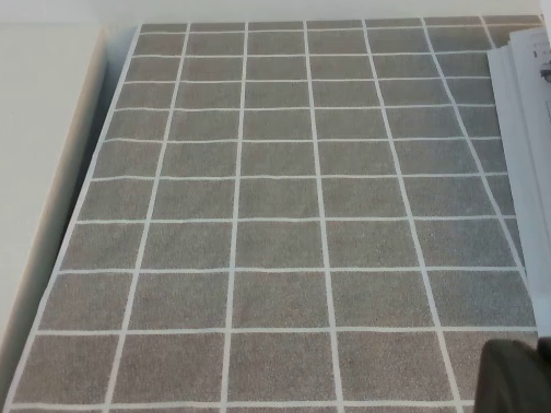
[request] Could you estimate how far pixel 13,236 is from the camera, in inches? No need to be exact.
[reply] Roughly 15in
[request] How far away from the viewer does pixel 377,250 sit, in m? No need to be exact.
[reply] Roughly 0.37m
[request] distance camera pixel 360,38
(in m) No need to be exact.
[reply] Roughly 0.57m
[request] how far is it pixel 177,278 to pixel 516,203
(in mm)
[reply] Roughly 206mm
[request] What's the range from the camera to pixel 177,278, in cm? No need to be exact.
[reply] Roughly 36cm
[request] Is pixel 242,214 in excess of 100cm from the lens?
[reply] No
